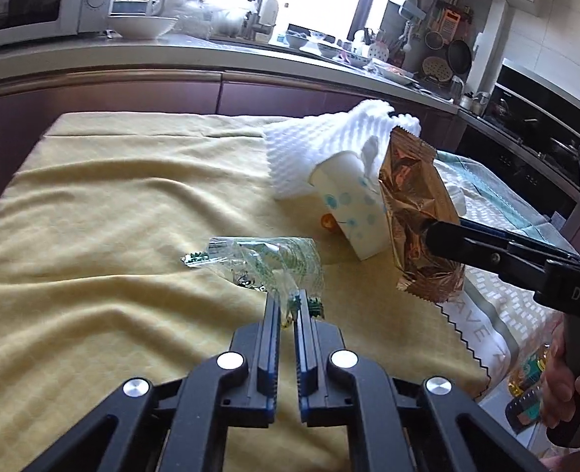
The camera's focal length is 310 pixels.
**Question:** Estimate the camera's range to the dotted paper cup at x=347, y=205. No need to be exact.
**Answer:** About 22cm.

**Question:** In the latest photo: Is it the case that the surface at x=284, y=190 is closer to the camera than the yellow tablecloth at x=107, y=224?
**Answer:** No.

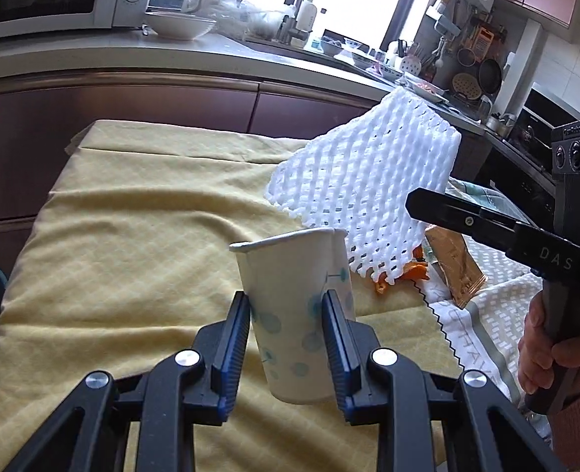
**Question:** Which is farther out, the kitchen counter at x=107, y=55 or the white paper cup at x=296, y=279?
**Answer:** The kitchen counter.

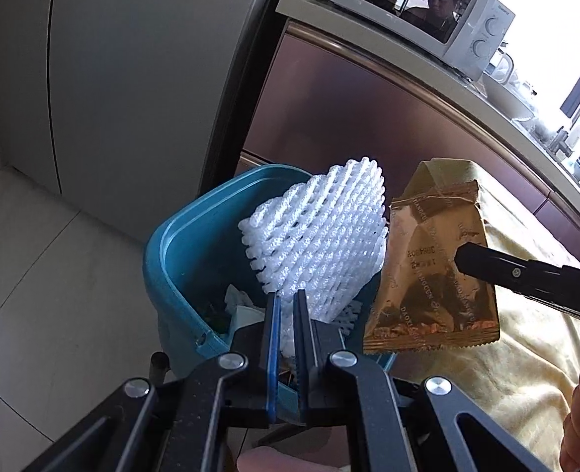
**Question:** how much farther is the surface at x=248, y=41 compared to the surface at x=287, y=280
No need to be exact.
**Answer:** About 34cm.

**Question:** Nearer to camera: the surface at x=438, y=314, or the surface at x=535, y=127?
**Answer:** The surface at x=438, y=314.

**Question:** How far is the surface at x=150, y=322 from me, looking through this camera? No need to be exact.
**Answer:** About 78cm.

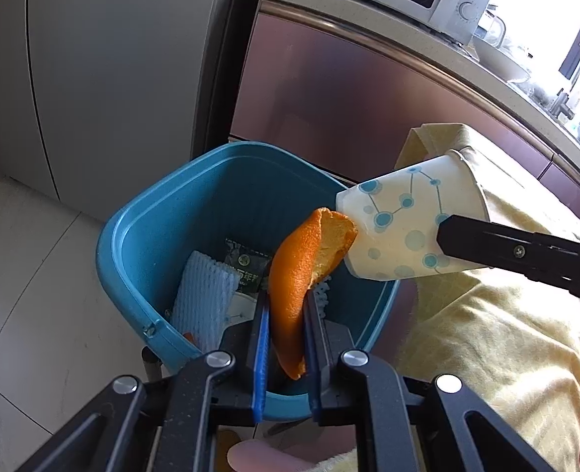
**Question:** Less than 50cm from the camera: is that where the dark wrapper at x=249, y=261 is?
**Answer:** Yes.

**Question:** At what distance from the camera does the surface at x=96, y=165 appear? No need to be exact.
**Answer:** About 67cm.

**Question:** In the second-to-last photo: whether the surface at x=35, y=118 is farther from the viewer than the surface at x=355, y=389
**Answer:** Yes.

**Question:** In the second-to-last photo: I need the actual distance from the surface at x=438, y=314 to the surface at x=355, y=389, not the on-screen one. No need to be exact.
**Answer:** About 12cm.

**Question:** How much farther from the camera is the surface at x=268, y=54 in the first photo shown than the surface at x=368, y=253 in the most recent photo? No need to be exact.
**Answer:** 51cm.

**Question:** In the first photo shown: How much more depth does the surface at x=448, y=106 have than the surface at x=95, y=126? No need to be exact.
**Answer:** About 97cm.

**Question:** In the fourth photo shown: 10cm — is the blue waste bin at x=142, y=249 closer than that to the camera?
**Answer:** No.

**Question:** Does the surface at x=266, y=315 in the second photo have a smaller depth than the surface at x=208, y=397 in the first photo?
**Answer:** No.

